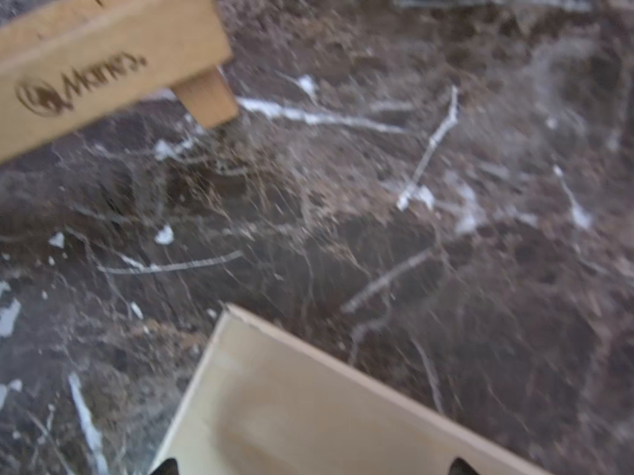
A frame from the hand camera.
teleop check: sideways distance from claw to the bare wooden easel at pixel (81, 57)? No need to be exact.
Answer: 7 cm left
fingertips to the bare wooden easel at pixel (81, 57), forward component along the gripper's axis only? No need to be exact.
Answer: 4 cm
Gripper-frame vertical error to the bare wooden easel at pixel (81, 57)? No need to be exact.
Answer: 10 cm up
